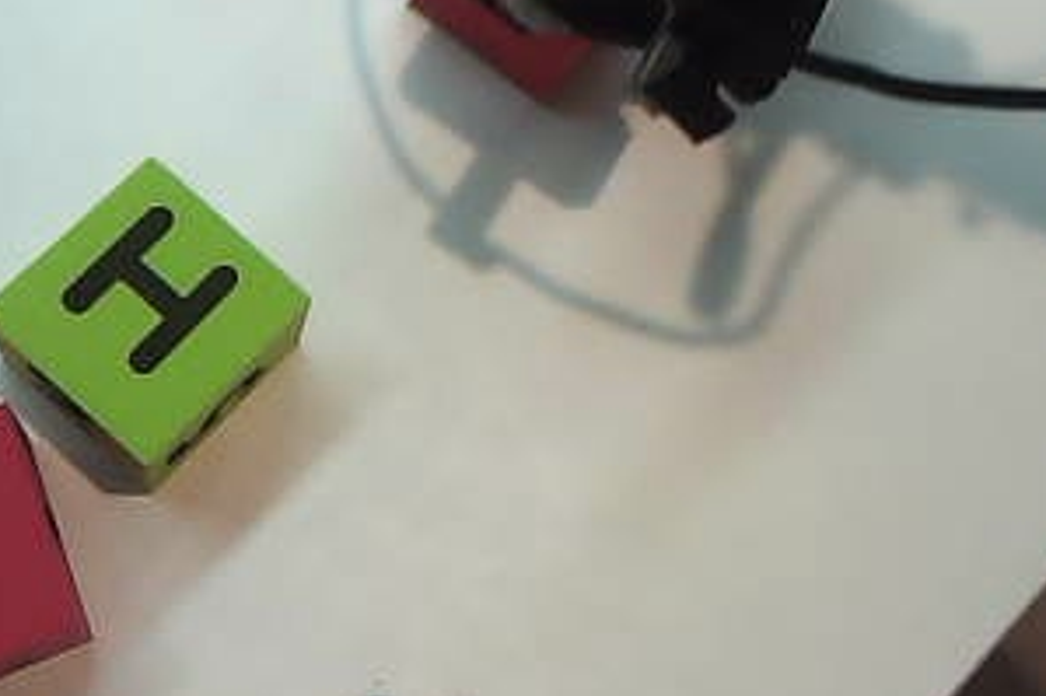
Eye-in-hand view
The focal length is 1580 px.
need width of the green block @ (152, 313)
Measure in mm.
52 mm
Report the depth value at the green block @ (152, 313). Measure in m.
0.355 m
